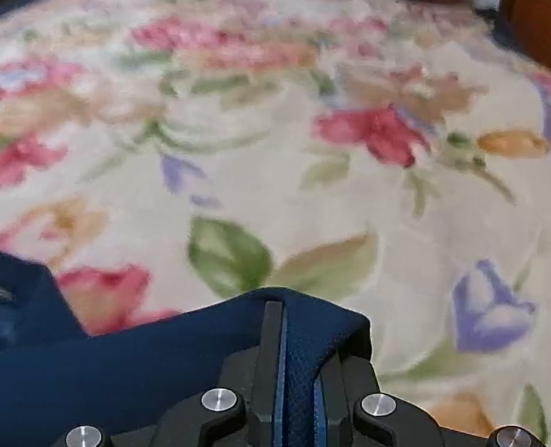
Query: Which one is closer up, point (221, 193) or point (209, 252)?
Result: Point (209, 252)
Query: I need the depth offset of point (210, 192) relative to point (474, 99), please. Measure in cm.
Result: -17.9cm
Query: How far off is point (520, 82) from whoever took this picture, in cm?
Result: 54.6cm
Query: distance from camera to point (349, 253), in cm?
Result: 32.0cm
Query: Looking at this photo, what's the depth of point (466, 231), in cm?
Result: 35.2cm
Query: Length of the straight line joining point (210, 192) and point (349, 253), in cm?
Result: 13.3cm
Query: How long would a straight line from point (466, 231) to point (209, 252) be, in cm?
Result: 21.5cm
